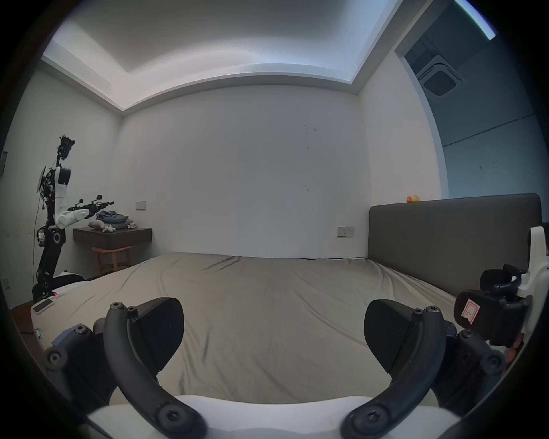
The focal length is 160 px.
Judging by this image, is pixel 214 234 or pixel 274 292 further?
pixel 214 234

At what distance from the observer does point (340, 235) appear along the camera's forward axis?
1.43 meters

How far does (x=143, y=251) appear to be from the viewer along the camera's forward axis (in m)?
1.42

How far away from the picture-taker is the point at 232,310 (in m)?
0.59

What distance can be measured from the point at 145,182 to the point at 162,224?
0.52 metres

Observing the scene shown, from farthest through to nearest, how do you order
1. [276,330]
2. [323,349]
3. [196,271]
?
[196,271], [276,330], [323,349]

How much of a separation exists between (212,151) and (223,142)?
14.0 centimetres

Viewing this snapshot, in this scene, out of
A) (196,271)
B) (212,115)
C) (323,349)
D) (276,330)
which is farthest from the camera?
(212,115)

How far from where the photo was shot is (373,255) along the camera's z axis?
129.1 centimetres

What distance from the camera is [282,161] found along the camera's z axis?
1.41 meters

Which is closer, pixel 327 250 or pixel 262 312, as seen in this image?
pixel 262 312

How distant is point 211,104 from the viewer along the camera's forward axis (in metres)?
1.37

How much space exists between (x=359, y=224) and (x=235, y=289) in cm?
124.5

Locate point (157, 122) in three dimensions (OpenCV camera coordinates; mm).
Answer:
(-1376, -1148, 1360)

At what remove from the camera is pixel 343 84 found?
49.45 inches

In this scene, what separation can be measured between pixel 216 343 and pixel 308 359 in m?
0.28

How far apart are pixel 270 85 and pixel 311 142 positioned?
82.5 cm

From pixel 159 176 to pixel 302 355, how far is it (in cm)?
186.2

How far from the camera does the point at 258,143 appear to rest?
4.594 feet

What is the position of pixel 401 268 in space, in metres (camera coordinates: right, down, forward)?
(0.894, 0.341, 0.893)

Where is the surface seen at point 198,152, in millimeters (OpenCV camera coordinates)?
(-741, -662, 1393)

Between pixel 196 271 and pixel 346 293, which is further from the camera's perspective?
pixel 196 271

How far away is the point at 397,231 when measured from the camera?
97.4cm
